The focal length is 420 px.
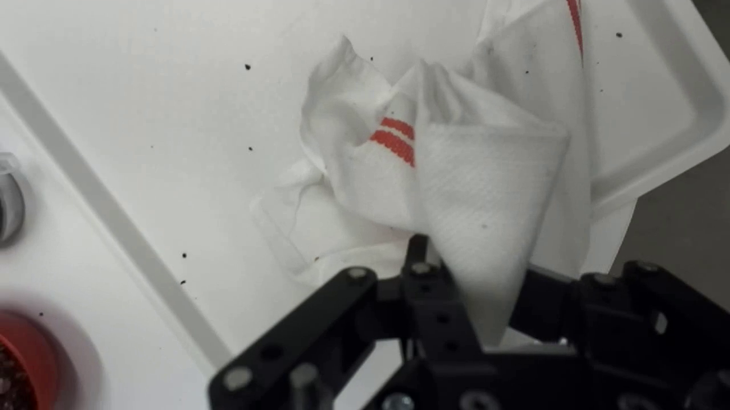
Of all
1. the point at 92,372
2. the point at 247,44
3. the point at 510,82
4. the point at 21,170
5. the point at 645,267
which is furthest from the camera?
the point at 92,372

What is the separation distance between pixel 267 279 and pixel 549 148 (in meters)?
0.284

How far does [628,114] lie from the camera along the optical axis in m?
0.297

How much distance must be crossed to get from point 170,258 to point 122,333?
9.9 centimetres

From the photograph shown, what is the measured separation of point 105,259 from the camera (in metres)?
0.384

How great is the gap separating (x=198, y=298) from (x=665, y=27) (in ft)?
1.363

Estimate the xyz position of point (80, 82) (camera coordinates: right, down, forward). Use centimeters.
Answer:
(-23.9, -10.4, 35.1)

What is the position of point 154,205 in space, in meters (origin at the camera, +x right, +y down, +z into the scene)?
(-0.184, -0.001, 0.365)

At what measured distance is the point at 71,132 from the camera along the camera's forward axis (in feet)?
1.187

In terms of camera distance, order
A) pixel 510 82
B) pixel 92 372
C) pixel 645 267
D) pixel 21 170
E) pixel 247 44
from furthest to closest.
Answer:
pixel 92 372 → pixel 21 170 → pixel 247 44 → pixel 510 82 → pixel 645 267

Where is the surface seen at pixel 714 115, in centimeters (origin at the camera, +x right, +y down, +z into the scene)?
(22.8, -6.0, 27.4)

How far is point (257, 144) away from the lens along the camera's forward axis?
33.9 cm

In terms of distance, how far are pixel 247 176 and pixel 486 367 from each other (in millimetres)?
297

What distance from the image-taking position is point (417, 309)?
0.334ft

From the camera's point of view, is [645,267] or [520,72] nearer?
[645,267]

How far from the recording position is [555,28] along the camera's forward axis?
0.897 feet

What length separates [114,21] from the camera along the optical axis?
33.5 centimetres

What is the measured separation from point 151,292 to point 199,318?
0.047 metres

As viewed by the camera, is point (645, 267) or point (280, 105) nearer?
point (645, 267)

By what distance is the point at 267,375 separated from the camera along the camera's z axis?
8.7cm

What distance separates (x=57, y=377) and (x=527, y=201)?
1.578 feet

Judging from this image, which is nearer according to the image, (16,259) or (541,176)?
(541,176)

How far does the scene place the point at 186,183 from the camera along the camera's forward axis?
356 millimetres
